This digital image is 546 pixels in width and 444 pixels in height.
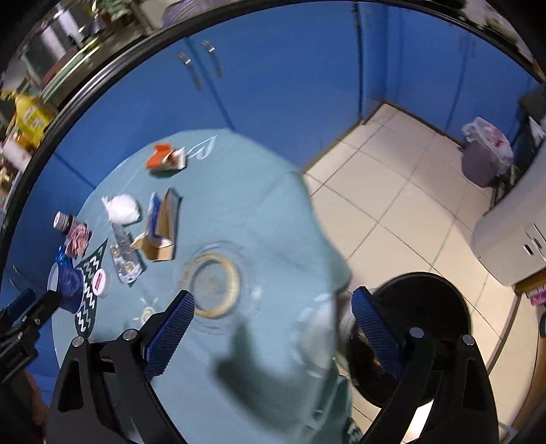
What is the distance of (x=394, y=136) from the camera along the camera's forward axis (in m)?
0.95

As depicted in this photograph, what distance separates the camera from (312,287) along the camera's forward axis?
16.1 centimetres

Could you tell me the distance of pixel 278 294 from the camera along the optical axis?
16.5cm

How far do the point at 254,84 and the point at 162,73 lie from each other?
0.27 metres

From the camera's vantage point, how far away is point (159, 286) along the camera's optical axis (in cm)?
19.4

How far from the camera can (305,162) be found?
0.91 meters

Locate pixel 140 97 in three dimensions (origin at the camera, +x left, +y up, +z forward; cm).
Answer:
(28.1, 28.7, 31.1)

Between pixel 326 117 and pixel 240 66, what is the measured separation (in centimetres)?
50.7

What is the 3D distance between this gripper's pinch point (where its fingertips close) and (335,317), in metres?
0.06

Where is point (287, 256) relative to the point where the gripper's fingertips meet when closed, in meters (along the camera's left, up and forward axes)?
(-0.011, 0.016, 0.047)

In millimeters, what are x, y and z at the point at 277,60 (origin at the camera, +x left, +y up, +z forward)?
(-16, 504, 466)

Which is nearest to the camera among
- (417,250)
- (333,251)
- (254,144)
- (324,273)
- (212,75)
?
(324,273)

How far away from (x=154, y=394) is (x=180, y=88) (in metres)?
0.52

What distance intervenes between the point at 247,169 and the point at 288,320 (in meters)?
0.17

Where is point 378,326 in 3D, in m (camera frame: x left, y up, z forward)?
(-0.047, -0.041, 0.077)

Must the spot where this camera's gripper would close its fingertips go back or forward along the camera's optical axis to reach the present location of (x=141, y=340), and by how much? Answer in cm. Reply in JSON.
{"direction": "back", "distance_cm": 6.6}

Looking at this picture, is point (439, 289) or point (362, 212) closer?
point (439, 289)

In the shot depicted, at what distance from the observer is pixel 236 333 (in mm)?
158

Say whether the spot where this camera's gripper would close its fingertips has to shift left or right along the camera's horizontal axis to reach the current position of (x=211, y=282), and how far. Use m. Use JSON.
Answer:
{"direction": "left", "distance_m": 0.057}

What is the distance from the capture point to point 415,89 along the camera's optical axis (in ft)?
2.63

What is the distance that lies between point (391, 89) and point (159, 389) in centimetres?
159.0

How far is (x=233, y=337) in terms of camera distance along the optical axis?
0.16 m

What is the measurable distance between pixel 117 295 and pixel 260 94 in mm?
601

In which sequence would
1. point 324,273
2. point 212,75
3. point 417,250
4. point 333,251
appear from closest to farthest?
1. point 324,273
2. point 333,251
3. point 212,75
4. point 417,250

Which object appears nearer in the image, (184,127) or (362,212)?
(184,127)

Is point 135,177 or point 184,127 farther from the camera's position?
point 184,127

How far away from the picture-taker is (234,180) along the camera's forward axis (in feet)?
0.75
